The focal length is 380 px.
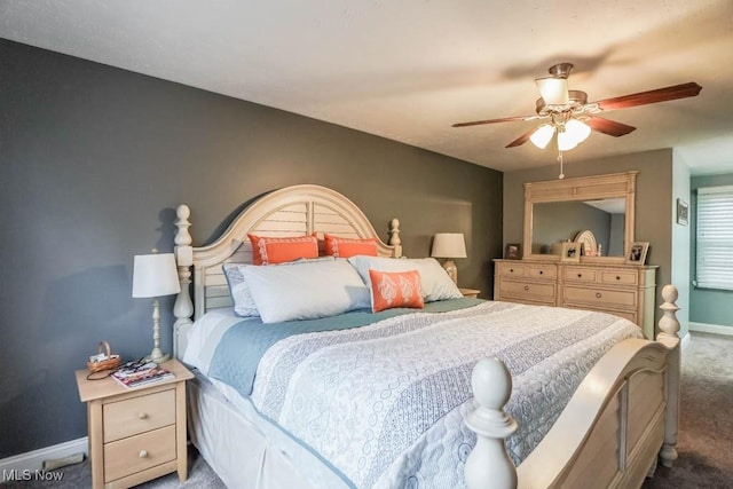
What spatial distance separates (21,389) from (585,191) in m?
5.29

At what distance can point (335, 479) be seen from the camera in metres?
1.27

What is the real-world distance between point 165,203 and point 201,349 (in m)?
1.00

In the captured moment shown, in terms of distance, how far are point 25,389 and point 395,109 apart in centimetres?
291

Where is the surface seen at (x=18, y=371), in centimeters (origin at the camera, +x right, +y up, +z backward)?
(-184, -67, -203)

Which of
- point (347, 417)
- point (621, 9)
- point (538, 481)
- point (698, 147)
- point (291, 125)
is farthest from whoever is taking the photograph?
point (698, 147)

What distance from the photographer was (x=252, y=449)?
69.0 inches

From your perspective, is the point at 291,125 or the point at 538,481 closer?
the point at 538,481

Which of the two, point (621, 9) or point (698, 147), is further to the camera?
point (698, 147)

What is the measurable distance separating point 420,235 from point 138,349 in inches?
112

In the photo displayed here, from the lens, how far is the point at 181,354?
7.96 ft

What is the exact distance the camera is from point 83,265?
220 centimetres

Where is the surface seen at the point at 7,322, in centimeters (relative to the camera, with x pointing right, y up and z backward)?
(-187, -41, -200)

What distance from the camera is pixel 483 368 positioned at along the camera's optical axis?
0.79 metres

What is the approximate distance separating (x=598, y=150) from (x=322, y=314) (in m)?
3.63

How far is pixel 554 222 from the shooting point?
485cm

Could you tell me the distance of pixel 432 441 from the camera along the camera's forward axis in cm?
101

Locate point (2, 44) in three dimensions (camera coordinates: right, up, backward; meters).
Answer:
(-1.89, 1.04, -2.00)

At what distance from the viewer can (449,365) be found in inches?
53.4

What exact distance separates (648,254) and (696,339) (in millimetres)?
1891

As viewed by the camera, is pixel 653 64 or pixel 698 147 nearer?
pixel 653 64

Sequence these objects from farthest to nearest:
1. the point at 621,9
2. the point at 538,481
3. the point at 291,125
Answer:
1. the point at 291,125
2. the point at 621,9
3. the point at 538,481

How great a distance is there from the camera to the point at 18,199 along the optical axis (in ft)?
6.66
